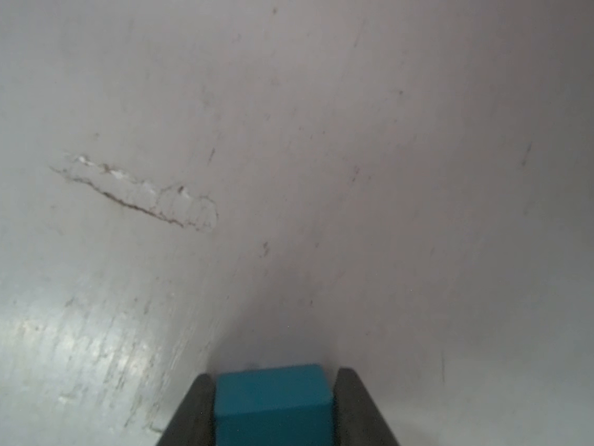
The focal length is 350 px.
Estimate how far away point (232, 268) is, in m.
0.090
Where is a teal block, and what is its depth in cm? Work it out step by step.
Location: (272, 404)
Opposite edges: (215, 432), (332, 429)
Size in pixels = sqrt((332 - 215)^2 + (432 - 429)^2) = 117 px
Real size: about 2.6 cm
Distance from the camera = focal length * real size / size in pixels = 350 * 2.6 / 117 = 7.8 cm
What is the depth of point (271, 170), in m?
0.087
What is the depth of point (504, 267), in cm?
9.5
